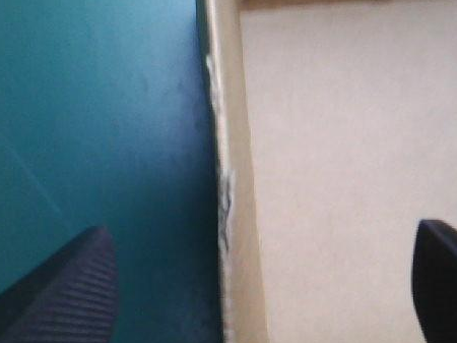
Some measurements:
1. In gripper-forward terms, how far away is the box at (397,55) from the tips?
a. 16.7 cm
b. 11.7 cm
a.
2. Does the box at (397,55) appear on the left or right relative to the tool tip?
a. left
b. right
b.
